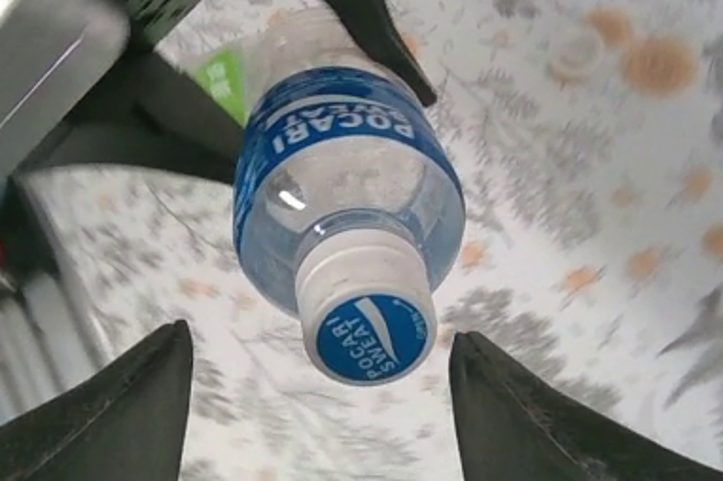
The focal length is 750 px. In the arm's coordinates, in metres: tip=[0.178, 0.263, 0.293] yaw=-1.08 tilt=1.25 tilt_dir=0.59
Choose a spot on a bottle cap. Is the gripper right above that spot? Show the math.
Bottle cap: at (368, 332)
Spot straight below the gripper: (333, 355)
Gap right in the picture ≈ 0.008 m
Gap up in the picture ≈ 0.005 m
Picture right, in the arm's axes = (cos(yaw), sin(yaw)) = (cos(-1.08), sin(-1.08)) = (0.471, -0.882)
Picture up, in the arm's axes = (-sin(yaw), cos(yaw)) = (0.882, 0.471)
Move = gap right · picture right + gap up · picture up = 0.008 · (0.471, -0.882) + 0.005 · (0.882, 0.471) = (0.008, -0.005) m
Goal = tip + move = (0.178, 0.263) + (0.008, -0.005) = (0.186, 0.258) m
Length of the move = √(0.008² + (-0.005)²) = 0.009 m
Lined up (within 0.02 m)? 0.009 < 0.02, so yes
